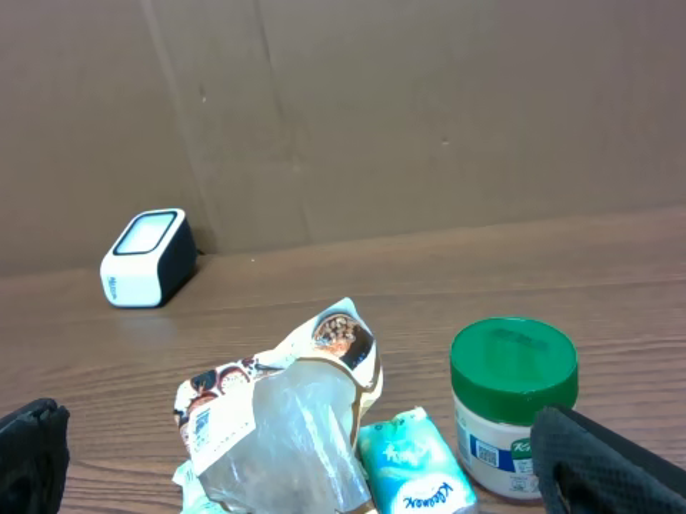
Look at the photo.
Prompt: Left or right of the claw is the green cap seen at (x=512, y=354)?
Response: Right, I think.

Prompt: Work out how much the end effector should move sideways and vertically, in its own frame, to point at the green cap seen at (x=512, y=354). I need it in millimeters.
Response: Shift 109 mm right and 83 mm down.

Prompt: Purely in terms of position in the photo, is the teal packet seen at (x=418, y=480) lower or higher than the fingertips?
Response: In the photo, the teal packet seen at (x=418, y=480) appears lower than the fingertips.

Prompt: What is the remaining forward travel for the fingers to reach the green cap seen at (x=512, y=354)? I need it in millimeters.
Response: About 135 mm, forward only.

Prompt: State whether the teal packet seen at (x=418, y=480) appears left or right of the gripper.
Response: Easy: right.

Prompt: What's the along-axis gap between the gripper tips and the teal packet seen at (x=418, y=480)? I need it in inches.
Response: Still 4.3 in.

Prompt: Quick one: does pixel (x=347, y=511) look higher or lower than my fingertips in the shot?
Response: Pixel (x=347, y=511) is lower in the shot.

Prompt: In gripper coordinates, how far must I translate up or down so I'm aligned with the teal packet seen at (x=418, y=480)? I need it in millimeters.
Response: Shift 149 mm down.

